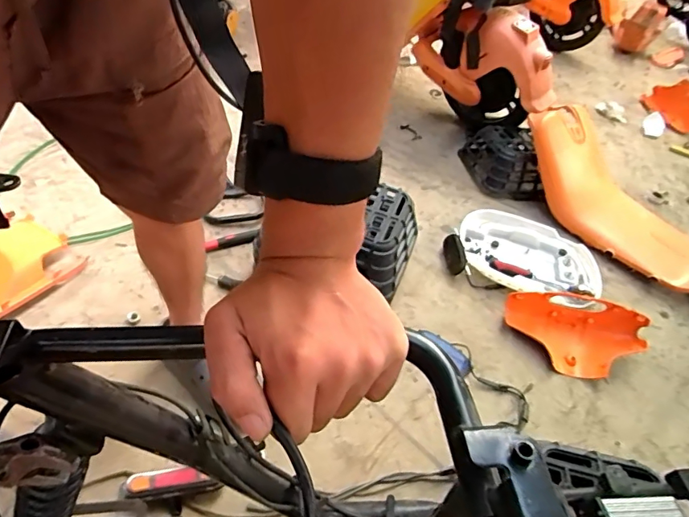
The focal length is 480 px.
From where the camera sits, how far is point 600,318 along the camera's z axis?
1.080 m

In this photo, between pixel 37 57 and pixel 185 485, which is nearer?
pixel 37 57

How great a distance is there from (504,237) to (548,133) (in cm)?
32.0

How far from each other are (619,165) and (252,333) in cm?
165.9

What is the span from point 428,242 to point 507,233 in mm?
212

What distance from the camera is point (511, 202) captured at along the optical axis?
4.496 ft

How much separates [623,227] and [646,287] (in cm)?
16.8

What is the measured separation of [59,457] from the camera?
0.281 meters

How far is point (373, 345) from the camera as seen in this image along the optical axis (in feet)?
0.794

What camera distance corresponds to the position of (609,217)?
4.262 ft

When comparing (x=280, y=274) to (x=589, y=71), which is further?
(x=589, y=71)

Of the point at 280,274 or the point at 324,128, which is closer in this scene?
the point at 324,128

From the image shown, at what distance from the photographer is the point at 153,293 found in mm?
999

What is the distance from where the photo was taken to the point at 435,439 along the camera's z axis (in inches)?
35.37

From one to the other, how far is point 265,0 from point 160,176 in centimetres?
36.8

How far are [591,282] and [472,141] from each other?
0.554 metres

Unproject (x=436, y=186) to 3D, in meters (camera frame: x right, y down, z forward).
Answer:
(0.265, -0.211, 1.425)

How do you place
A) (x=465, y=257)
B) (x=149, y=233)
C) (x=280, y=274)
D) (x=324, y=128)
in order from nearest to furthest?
(x=324, y=128), (x=280, y=274), (x=149, y=233), (x=465, y=257)

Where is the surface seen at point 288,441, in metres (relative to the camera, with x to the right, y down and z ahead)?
(-0.027, 0.086, 0.225)

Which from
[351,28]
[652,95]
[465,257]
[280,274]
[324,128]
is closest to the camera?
[351,28]

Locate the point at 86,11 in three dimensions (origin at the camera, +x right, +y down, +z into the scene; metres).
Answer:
(-0.207, -0.197, 0.374)

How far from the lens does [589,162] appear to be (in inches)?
51.15

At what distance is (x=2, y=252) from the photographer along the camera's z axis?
0.903 m
